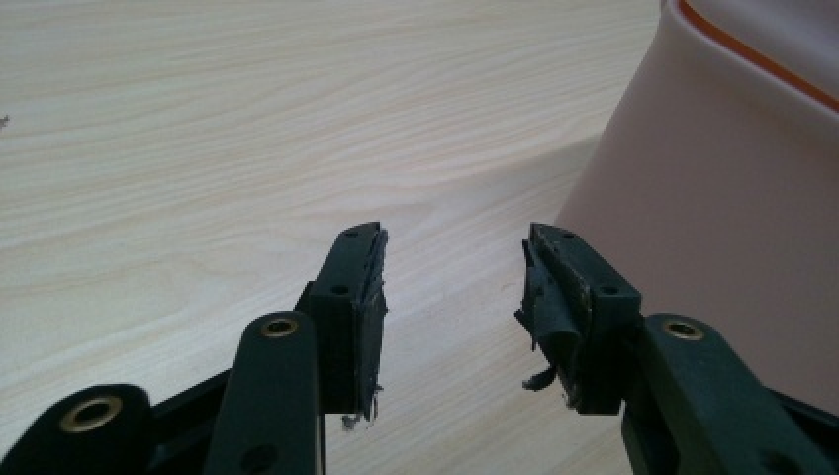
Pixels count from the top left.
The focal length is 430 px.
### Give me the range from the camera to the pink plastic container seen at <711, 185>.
11.7 cm

